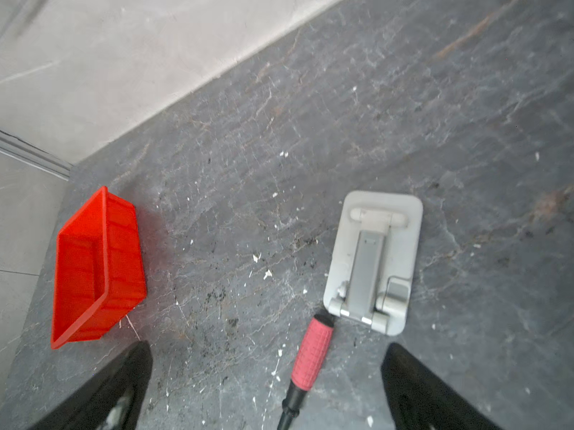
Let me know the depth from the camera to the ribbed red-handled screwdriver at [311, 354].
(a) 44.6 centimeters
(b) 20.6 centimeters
b
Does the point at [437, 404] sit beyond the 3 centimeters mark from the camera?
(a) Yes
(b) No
a
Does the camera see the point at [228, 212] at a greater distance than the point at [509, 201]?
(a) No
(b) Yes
b
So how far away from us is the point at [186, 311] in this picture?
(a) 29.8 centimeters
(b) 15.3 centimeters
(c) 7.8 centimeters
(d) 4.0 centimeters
a
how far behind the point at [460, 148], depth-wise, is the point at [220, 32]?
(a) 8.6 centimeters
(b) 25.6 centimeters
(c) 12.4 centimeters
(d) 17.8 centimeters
d
